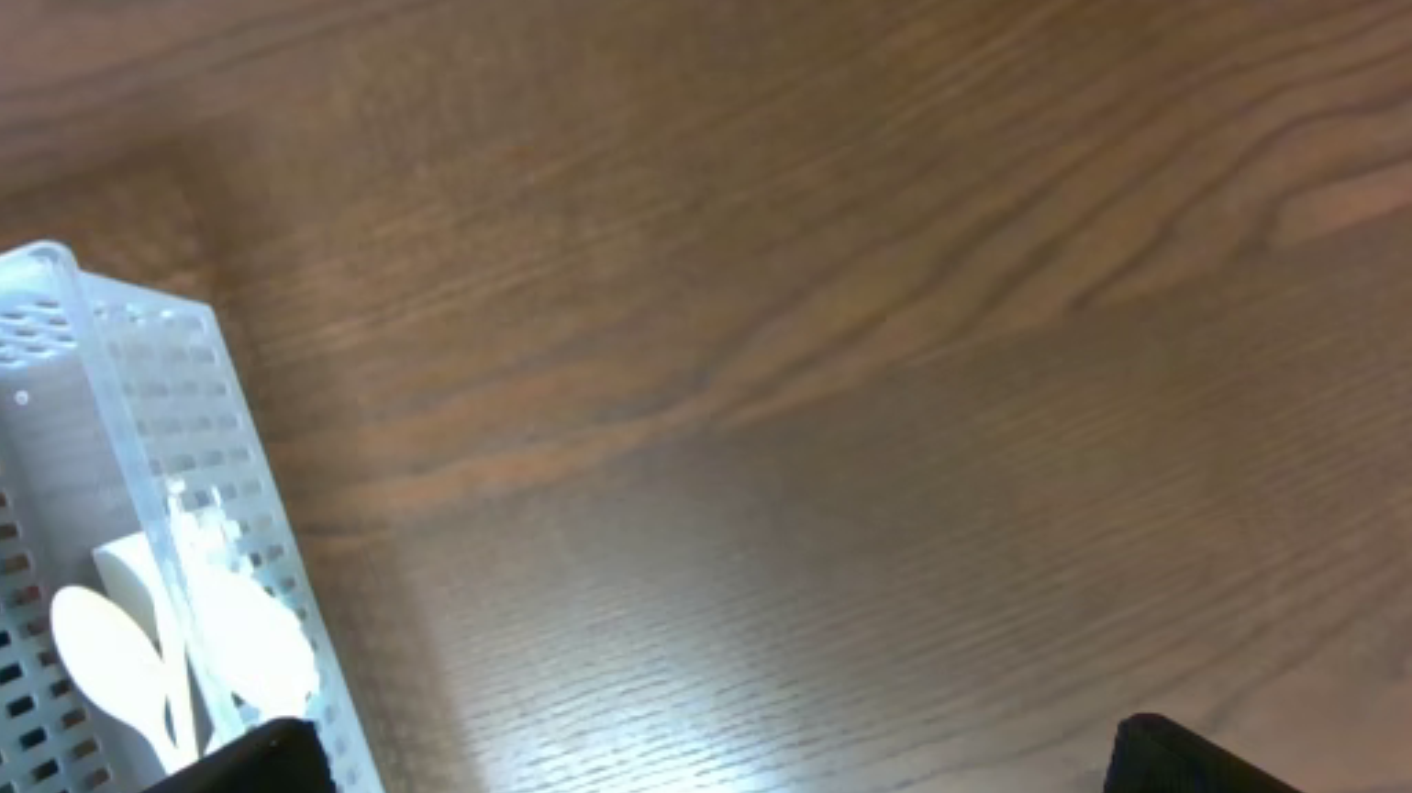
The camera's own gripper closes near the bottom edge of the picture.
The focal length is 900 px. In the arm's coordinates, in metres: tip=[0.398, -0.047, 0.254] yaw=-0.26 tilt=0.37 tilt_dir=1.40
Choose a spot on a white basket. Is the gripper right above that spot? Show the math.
White basket: pixel (39, 419)
Where the gripper would land: (729, 509)
Gap right in the picture ≈ -0.287 m
Gap up in the picture ≈ 0.035 m
Picture right, in the arm's axes = (cos(yaw), sin(yaw)) = (cos(-0.26), sin(-0.26)) = (0.966, -0.257)
Picture up, in the arm's axes = (-sin(yaw), cos(yaw)) = (0.257, 0.966)
Move = gap right × picture right + gap up × picture up = -0.287 × (0.966, -0.257) + 0.035 × (0.257, 0.966) = (-0.268, 0.108) m
Goal = tip + move = (0.398, -0.047) + (-0.268, 0.108) = (0.130, 0.061) m
Length of the move = √((-0.268)² + 0.108²) = 0.289 m
Lined up (within 0.02 m)? 0.289 ≥ 0.02, so no
